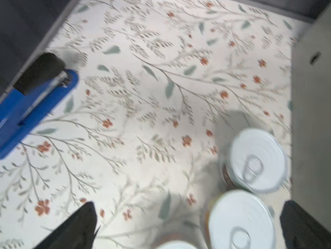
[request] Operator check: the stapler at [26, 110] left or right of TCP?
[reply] left
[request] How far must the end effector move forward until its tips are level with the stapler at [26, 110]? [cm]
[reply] 17.7cm
